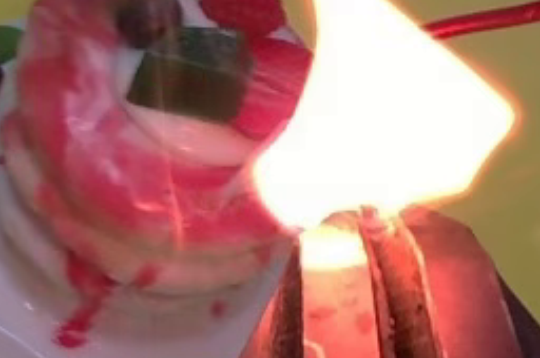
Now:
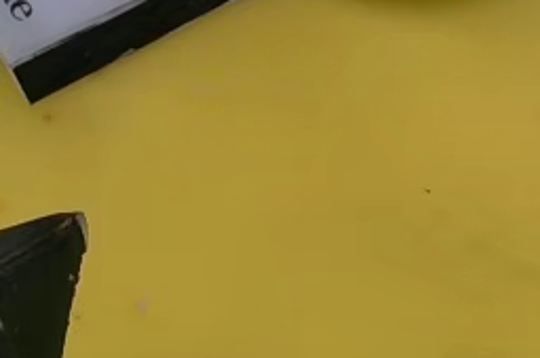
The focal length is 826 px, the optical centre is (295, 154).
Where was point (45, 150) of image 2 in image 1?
out of view
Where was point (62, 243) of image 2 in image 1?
on the gripper
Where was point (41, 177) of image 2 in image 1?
out of view
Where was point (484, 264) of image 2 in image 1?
out of view
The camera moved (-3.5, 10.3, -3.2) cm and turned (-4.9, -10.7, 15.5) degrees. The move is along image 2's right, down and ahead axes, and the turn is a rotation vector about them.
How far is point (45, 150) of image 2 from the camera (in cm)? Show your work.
Match in image 1: out of view, so can't triangulate
Depth ≈ 21.6 cm
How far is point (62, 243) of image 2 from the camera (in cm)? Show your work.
Match in image 1: it moves with the camera, so can't triangulate
Depth ≈ 9.5 cm
